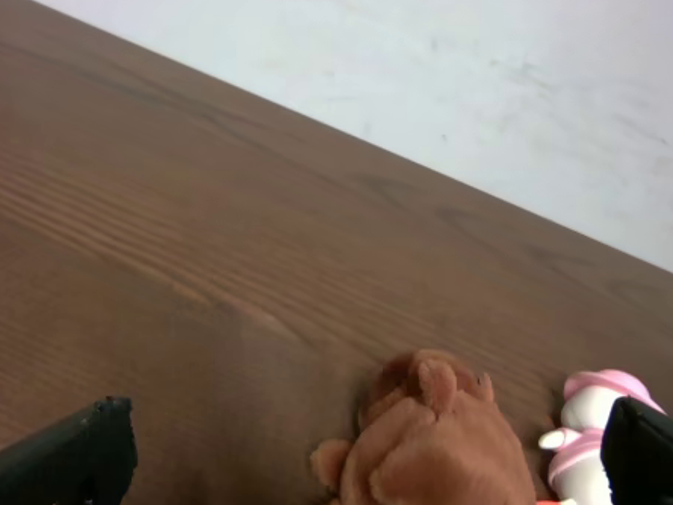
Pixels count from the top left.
Which of these is closer to the viewer: the point at (x=223, y=410) or the point at (x=669, y=133)?
the point at (x=223, y=410)
How long would a straight line from the point at (x=462, y=301) to the point at (x=669, y=133) be (centimetres)?
33.1 cm
I'm checking: the point at (x=539, y=165) further than 30 cm from the camera? (Y/N)
Y
The point at (x=347, y=108) farther than the point at (x=155, y=416) by (centimetres)?
33.6 cm
Where along the depth axis is the point at (x=462, y=301), counting from the camera (centimetres)?
40.6 cm
Say the depth of the point at (x=96, y=353). I need it in centimetres.
26.5 cm
